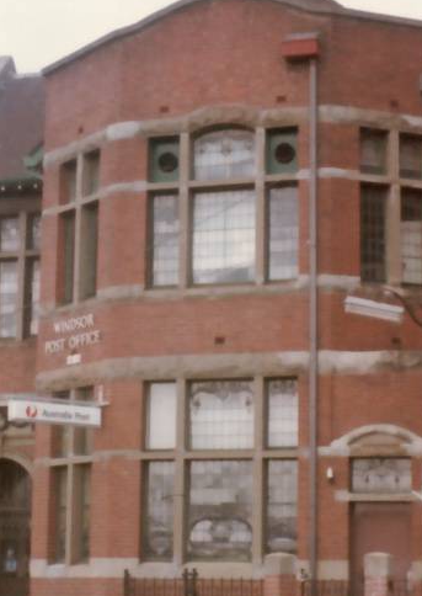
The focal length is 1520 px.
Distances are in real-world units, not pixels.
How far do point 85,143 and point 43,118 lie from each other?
512cm

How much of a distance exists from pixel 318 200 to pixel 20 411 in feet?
19.3

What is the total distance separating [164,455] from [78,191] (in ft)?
16.0

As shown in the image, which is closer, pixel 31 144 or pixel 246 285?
pixel 246 285

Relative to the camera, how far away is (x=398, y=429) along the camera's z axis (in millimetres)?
22836

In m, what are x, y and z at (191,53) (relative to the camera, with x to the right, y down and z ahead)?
(-0.32, -3.94, 24.49)

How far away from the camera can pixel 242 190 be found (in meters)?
24.0

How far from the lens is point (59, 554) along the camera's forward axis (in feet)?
81.2

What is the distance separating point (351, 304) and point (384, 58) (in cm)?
833

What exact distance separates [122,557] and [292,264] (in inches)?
206

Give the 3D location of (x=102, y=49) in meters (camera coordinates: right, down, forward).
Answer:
(-1.81, -4.14, 25.36)

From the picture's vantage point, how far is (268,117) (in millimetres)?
23797

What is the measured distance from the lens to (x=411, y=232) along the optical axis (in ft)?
79.6

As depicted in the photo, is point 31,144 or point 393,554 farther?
point 31,144

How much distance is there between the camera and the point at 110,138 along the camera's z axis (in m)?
24.8

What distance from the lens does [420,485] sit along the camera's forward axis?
22.7 meters

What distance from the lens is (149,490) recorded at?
77.7ft

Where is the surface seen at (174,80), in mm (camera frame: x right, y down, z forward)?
(-596, -3505, 24512)

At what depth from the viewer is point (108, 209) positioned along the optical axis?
24.5m

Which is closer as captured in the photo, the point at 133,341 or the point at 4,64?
the point at 133,341

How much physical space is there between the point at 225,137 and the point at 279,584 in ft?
23.9
